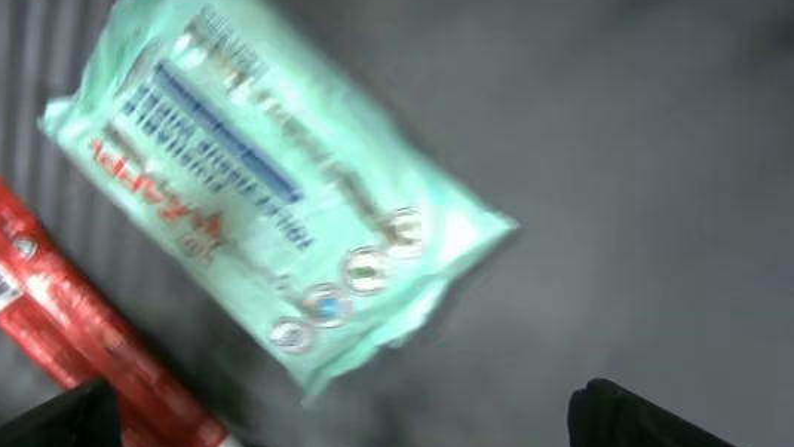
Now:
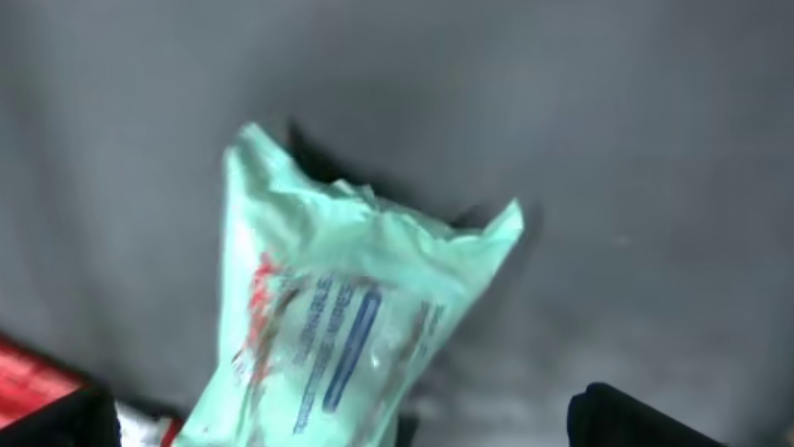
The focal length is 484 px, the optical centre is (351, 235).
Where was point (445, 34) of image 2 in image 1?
[700, 182]
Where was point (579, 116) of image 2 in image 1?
[783, 278]
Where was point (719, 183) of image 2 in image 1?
out of view
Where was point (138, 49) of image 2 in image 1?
[441, 113]
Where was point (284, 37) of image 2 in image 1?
[570, 143]
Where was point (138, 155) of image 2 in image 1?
hidden
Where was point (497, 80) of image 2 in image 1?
[727, 230]
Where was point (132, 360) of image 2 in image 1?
[262, 394]
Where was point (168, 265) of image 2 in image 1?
hidden
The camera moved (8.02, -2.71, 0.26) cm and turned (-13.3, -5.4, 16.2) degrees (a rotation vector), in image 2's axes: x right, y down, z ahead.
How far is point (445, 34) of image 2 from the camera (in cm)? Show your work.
In image 1: (700, 182)
Lens distortion: small
With the camera's turn undone = (700, 182) rotated by (13.3, 5.4, -16.2) degrees = (757, -67)
Parallax in x = 757 - 445 = 312 px
Pixels from centre = 757 - 351 = 406 px
Depth = (focal length * move right - pixels from centre * move ahead) / parallax = (484 * 8.02 - 406 * 0.26) / 312 = (3881.68 - 105.56) / 312 = 3776.12 / 312 = 12.1 cm
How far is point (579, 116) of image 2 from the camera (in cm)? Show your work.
In image 1: (783, 278)
Lens distortion: small
With the camera's turn undone = (783, 278) rotated by (13.3, 5.4, -16.2) degrees = (869, 18)
Parallax in x = 869 - 579 = 290 px
Pixels from centre = 869 - 351 = 518 px
Depth = (focal length * move right - pixels from centre * move ahead) / parallax = (484 * 8.02 - 518 * 0.26) / 290 = (3881.68 - 134.68) / 290 = 3747 / 290 = 12.9 cm
